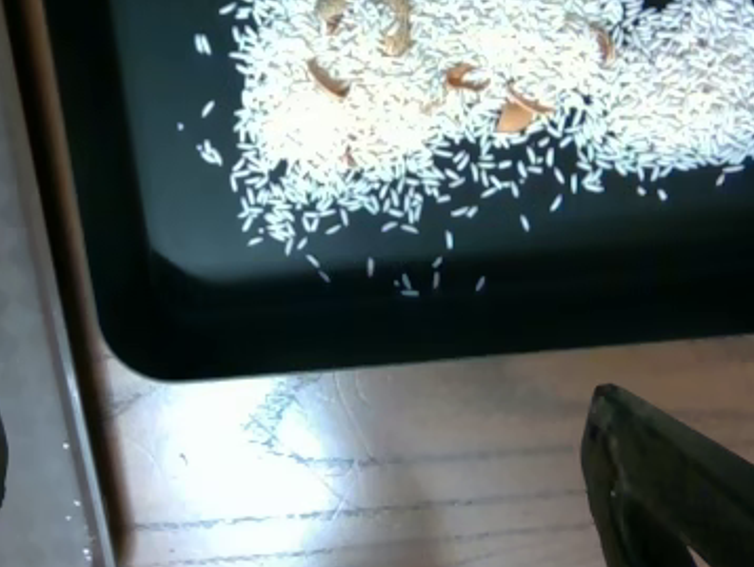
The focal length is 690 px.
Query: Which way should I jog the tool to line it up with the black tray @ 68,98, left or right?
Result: Left!
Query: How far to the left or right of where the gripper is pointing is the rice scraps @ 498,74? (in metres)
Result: Something like 0.077 m to the right.
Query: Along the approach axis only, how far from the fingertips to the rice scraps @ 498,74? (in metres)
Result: Close to 0.169 m.
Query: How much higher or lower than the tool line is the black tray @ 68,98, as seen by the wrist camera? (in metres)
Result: A correction of 0.006 m up.
